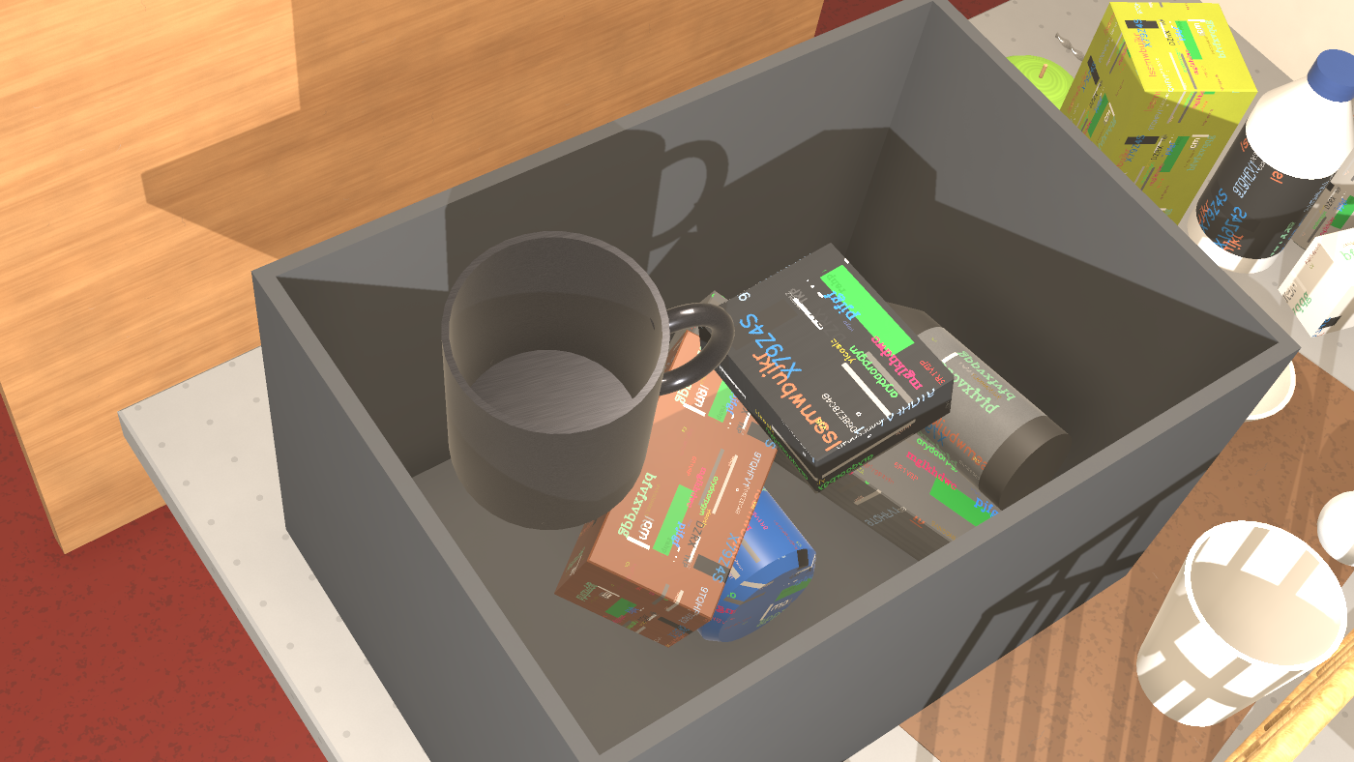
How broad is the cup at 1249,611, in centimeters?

7.8 cm

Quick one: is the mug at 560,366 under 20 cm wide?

yes

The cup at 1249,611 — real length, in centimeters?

11.2 cm

